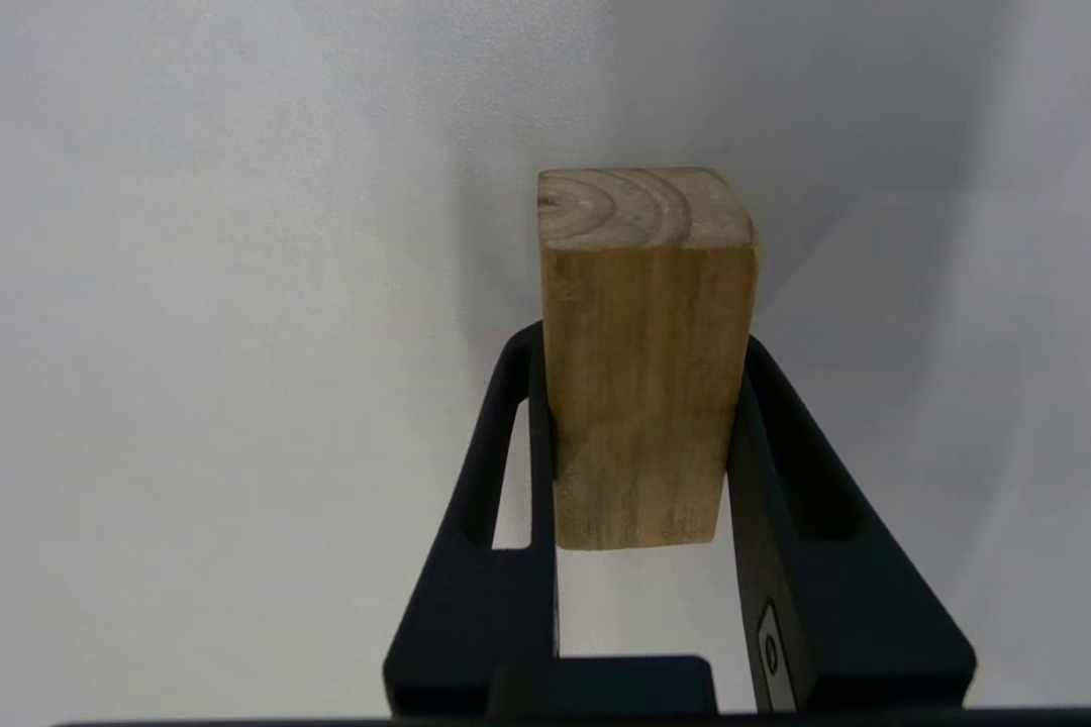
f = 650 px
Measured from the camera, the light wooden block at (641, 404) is 9.6 cm away.
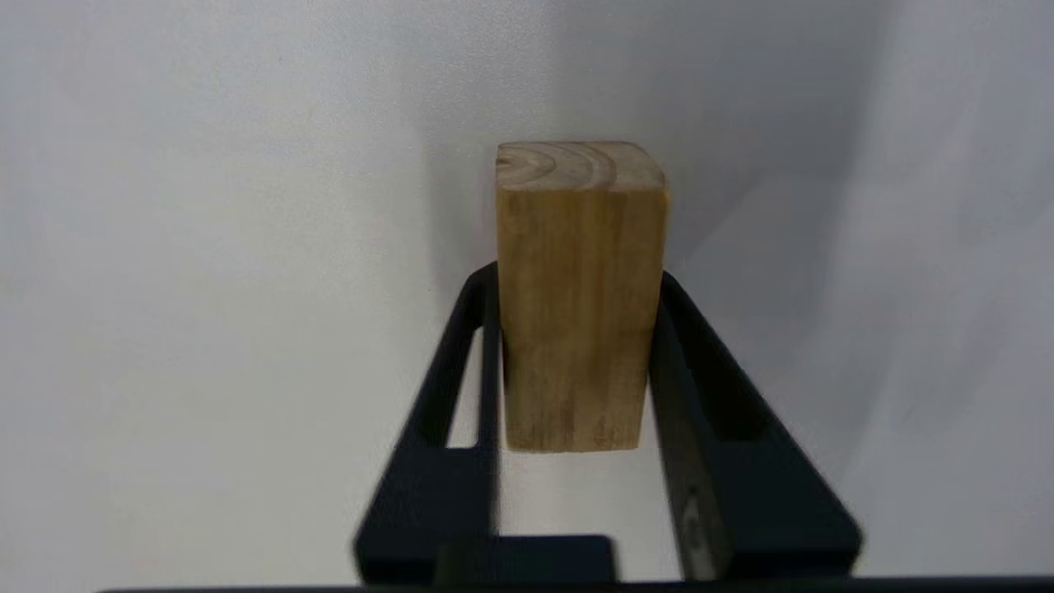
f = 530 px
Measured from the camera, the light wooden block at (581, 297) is 9.3 cm away.
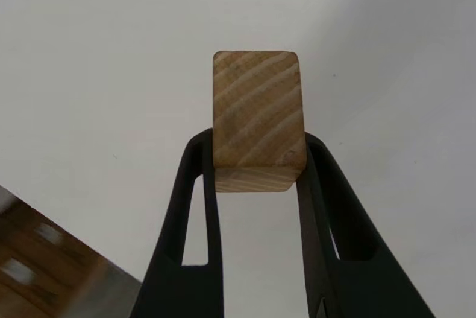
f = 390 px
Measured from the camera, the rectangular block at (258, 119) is 11.0 cm away.
